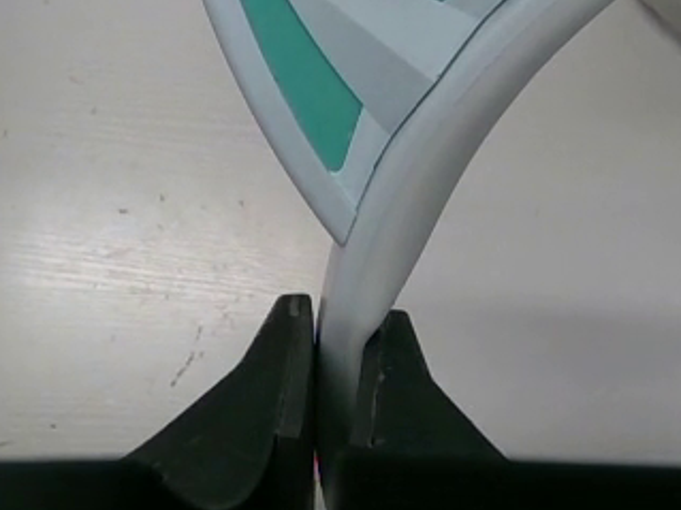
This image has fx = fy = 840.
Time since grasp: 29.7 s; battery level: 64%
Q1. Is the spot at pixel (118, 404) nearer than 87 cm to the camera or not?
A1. Yes.

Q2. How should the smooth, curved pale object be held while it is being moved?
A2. Hold it firmly but gently by its curved part so it doesn't slip or get scratched.

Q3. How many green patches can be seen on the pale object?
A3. There is one green patch.

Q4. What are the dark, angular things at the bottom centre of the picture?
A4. Black gripper jaws

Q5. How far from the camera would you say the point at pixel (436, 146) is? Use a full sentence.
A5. The point at pixel (436, 146) has a depth from the camera of 11.4 cm.

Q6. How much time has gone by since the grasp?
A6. 29.7 s

